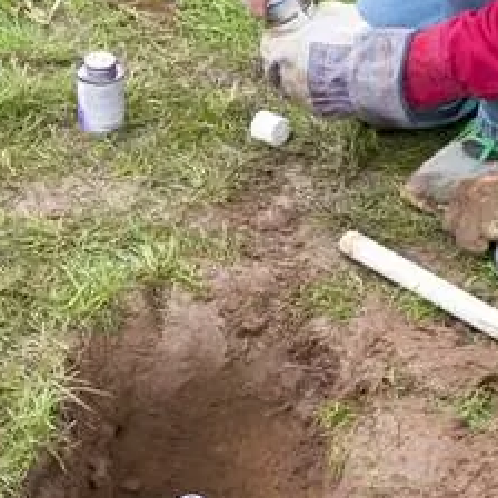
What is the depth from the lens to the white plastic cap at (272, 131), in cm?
347.1
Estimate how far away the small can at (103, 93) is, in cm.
344.9
